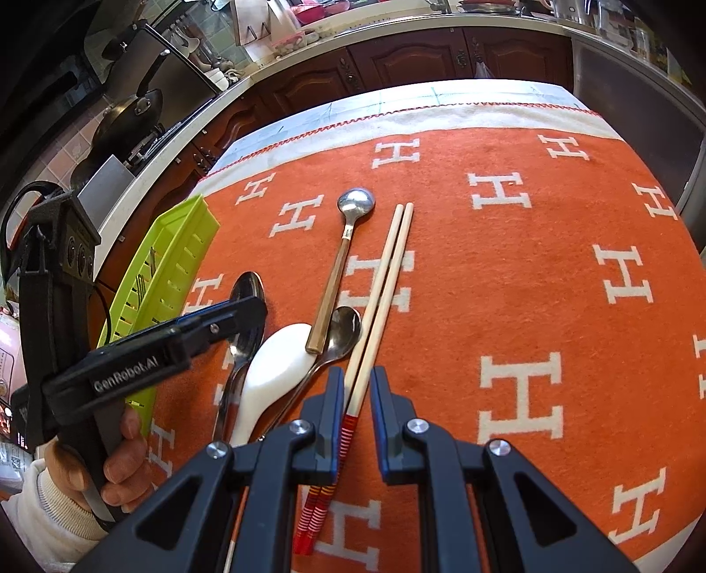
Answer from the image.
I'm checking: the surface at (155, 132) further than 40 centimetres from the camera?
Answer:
yes
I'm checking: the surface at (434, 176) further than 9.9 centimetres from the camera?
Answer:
yes
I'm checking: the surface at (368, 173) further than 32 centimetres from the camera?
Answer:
no
